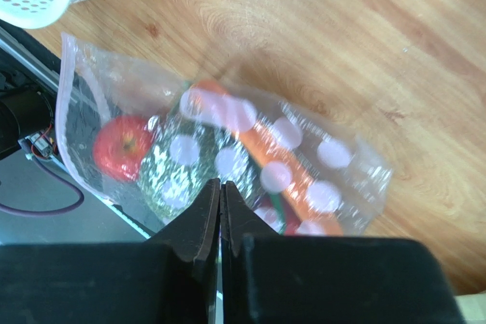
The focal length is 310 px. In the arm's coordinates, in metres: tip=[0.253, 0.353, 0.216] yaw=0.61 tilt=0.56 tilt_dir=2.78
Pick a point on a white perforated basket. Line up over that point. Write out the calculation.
White perforated basket: pixel (27, 0)
Spot straight below the gripper: (286, 89)
Error right in the picture ≈ -0.262 m
Error up in the picture ≈ 0.088 m
Picture right, in the arm's axes = (cos(yaw), sin(yaw)) = (cos(0.61), sin(0.61)) = (0.820, 0.573)
Picture up, in the arm's axes = (-sin(yaw), cos(yaw)) = (-0.573, 0.820)
Move = error right × picture right + error up × picture up = -0.262 × (0.820, 0.573) + 0.088 × (-0.573, 0.820) = (-0.265, -0.078) m
Goal = tip + move = (0.253, 0.353) + (-0.265, -0.078) = (-0.012, 0.275) m
Distance to move = √((-0.265)² + (-0.078)²) = 0.276 m
Lined up to begin with (within 0.02 m)? 0.276 ≥ 0.02, so no
